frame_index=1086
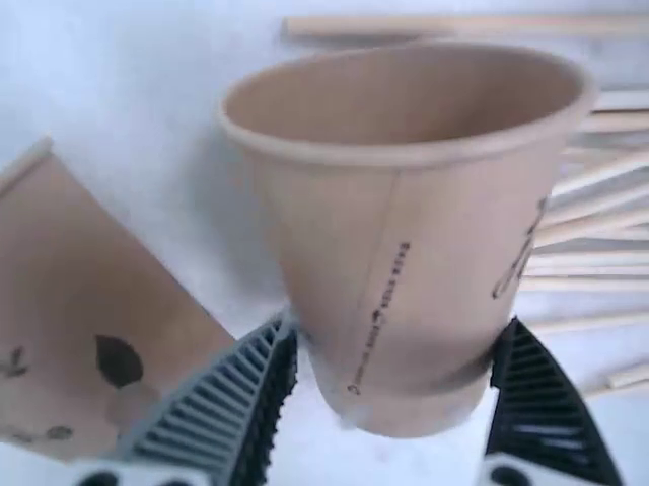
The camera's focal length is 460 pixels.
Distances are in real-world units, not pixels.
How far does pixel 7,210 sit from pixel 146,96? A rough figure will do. Roughly 59 millimeters.
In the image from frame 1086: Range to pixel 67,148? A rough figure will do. Roughly 143 millimeters.
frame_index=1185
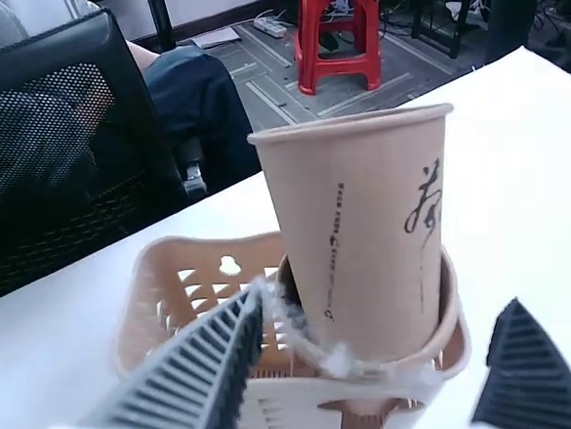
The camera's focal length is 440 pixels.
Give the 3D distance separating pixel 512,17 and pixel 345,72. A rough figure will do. Roughly 620 millimeters.
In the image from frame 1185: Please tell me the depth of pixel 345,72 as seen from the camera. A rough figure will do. Roughly 1798 millimeters.
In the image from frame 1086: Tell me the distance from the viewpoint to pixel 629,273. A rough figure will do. Roughly 171 millimeters.
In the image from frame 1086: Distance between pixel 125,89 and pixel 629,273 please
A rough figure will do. Roughly 185 millimeters.
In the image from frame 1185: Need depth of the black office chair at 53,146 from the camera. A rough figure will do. Roughly 453 millimeters.
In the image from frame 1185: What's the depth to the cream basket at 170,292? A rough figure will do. Roughly 241 millimeters.
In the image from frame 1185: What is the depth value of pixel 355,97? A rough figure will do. Roughly 1775 millimeters.
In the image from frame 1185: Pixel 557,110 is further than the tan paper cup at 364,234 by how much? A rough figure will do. Roughly 399 millimeters.
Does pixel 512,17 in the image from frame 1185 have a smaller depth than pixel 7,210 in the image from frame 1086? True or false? False.
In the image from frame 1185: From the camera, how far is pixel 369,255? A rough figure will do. Roughly 140 millimeters.
